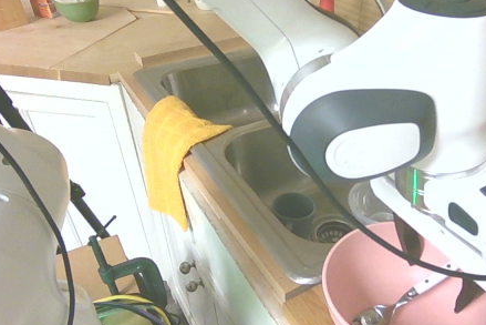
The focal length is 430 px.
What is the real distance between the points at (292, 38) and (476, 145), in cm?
17.8
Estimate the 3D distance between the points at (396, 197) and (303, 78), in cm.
20.8
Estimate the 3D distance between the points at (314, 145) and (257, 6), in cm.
13.5
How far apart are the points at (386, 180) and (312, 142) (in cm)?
19.7
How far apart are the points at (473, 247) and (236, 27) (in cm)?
28.4
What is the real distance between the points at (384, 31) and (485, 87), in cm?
8.2
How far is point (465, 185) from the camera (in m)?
0.356
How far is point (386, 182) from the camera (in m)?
0.479
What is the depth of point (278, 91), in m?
0.361
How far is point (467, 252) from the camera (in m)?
0.395
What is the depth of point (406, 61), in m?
0.294
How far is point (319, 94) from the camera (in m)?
0.299
